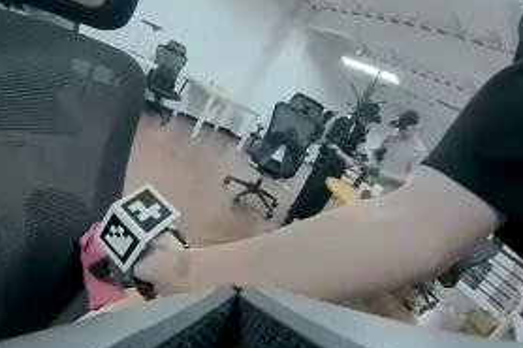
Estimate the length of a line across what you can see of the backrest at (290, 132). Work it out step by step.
Real size ≈ 58.5 cm
Edges: (271, 169), (302, 111)
Size in pixels = √((302 − 271)² + (169 − 111)²) = 66 px
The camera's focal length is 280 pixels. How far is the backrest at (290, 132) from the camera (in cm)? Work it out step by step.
Depth = focal length × real size / size in pixels = 280 × 58.5 / 66 = 248.2 cm
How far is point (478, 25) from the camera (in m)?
2.312
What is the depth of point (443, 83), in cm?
378.8
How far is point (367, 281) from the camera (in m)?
0.245
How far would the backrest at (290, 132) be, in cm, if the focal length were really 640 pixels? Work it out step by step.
Depth = focal length × real size / size in pixels = 640 × 58.5 / 66 = 567.3 cm
